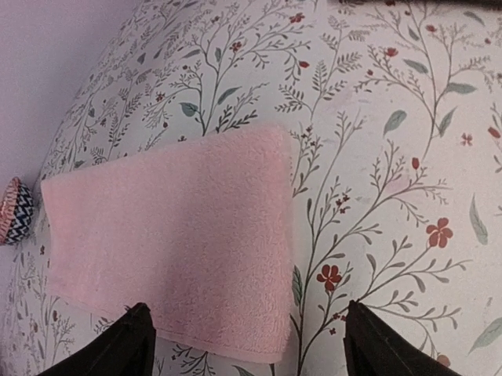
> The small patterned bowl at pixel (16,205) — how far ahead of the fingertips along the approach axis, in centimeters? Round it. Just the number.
18
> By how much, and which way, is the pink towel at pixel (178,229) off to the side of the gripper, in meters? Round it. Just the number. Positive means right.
-0.05
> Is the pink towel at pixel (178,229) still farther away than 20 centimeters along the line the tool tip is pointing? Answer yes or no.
No
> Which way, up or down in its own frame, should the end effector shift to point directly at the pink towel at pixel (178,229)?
down
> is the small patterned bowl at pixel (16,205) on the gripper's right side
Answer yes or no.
No
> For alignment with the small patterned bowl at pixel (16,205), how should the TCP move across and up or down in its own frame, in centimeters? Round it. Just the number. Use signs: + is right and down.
[-34, 6]
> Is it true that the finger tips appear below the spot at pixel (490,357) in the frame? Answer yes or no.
No
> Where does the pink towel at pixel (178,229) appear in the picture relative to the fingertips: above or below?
Above
